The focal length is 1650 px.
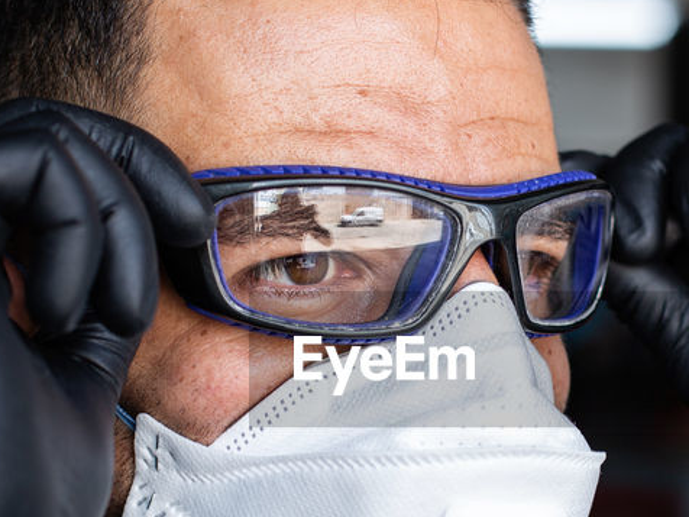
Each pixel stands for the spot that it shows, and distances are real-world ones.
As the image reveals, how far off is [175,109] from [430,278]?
0.20 meters

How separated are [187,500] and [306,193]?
0.66ft

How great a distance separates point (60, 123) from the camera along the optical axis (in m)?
0.90

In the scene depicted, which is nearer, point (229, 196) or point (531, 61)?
point (229, 196)

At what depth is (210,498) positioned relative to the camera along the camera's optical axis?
3.30 feet

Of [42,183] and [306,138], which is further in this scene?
[306,138]

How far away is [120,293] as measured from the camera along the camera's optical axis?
2.91 feet

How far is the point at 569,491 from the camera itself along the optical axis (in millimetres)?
981

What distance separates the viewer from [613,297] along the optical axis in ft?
4.18

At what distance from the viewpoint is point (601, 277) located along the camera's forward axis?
3.82 feet

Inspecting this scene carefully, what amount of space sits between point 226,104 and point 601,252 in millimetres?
291

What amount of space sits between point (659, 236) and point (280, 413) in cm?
37

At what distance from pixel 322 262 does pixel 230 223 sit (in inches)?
2.3

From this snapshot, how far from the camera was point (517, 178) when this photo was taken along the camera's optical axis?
1.10 meters

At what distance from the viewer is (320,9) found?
1097 millimetres

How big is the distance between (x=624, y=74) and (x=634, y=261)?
2.89 meters

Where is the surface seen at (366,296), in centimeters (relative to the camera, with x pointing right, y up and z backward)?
(1, -2, -101)

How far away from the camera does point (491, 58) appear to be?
1150mm

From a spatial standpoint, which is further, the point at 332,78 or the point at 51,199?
the point at 332,78

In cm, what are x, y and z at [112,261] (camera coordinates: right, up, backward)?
(-12, 0, -89)

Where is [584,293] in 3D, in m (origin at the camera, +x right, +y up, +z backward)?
(0.17, -0.02, -1.15)
